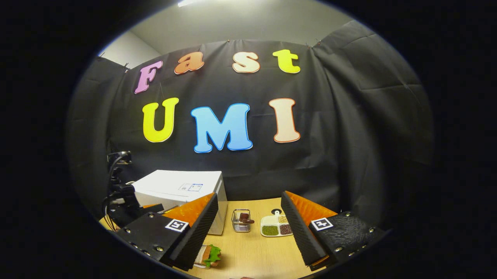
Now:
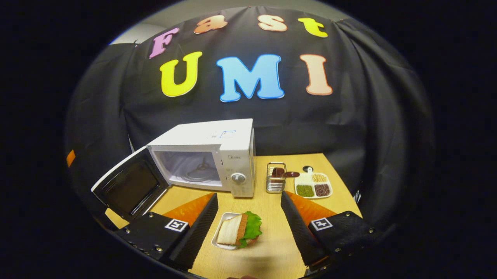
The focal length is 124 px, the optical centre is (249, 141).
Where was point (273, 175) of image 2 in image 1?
[240, 218]
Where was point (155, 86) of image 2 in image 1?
[138, 128]
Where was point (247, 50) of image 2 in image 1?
[219, 98]
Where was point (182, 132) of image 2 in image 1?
[158, 179]
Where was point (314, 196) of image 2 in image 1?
[278, 234]
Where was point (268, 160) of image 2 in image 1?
[239, 204]
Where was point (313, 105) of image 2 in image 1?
[282, 151]
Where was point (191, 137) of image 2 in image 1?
[166, 186]
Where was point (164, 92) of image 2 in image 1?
[145, 136]
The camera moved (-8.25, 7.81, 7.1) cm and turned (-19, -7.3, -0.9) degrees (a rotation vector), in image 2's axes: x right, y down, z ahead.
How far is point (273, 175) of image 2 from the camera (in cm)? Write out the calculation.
Same point in image 1: (240, 218)
Lens distortion: too large to triangulate
Depth by eye ≈ 48.1 cm
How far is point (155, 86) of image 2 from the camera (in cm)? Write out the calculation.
Same point in image 1: (138, 128)
Lens distortion: too large to triangulate
Depth by eye ≈ 56.9 cm
